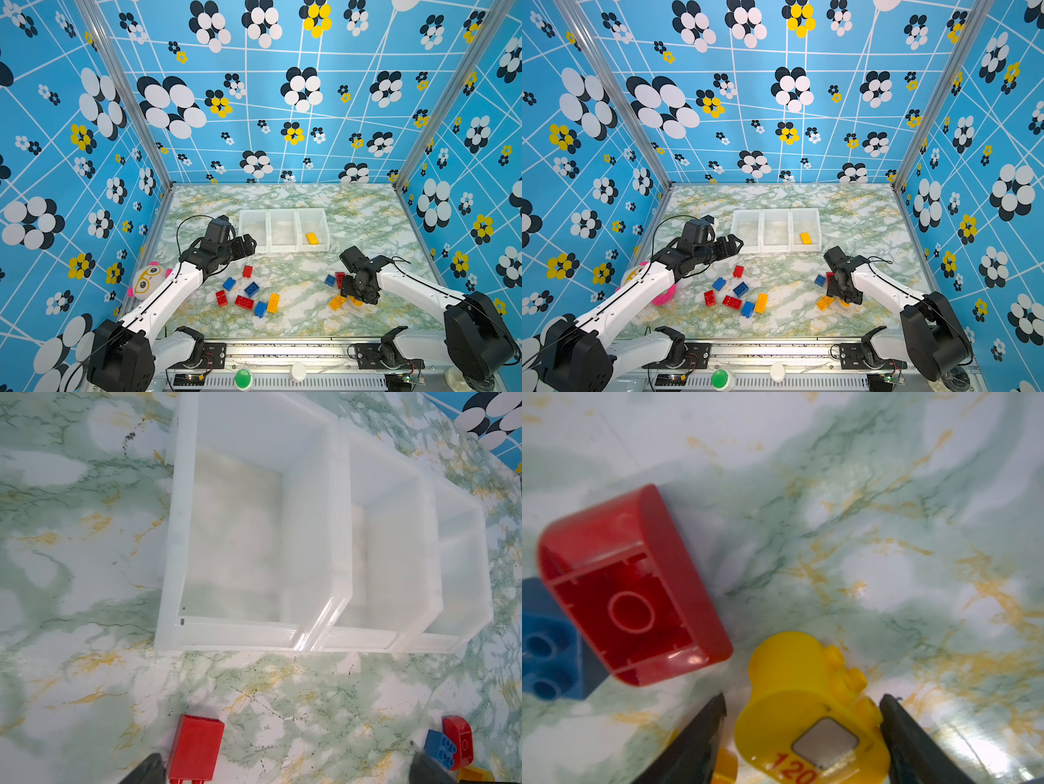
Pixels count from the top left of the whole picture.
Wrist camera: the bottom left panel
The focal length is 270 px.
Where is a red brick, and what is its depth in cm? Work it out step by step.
Pixel: (195, 749)
Edge pixels: (171, 747), (218, 757)
Apparent size = sqrt((218 - 171)^2 + (757 - 747)^2) = 48 px
True size: about 3.5 cm
Distance from the camera = focal length * true size / apparent size = 270 * 3.5 / 48 = 19.7 cm
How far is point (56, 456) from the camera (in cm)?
18.7
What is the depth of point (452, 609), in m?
0.359
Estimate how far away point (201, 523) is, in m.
0.232
